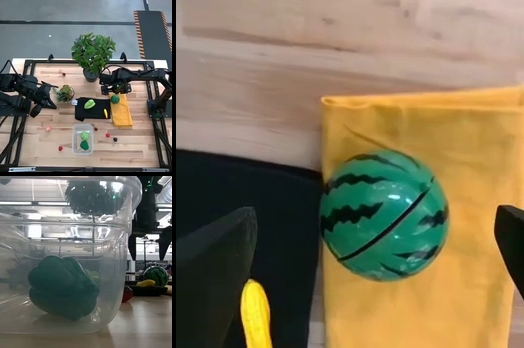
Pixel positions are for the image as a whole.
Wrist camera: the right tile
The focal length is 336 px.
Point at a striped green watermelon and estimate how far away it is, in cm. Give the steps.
Location: (384, 214)
Opposite edges: (371, 151), (396, 279)
Size in pixels = sqrt((396 - 371)^2 + (279 - 151)^2) = 130 px
Actual size: about 5.7 cm
Depth = focal length * actual size / size in pixels = 336 * 5.7 / 130 = 14.7 cm
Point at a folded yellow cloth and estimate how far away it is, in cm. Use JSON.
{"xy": [466, 152], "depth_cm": 18.6}
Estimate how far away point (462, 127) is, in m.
0.181
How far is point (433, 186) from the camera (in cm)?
14.9
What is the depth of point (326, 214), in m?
0.149
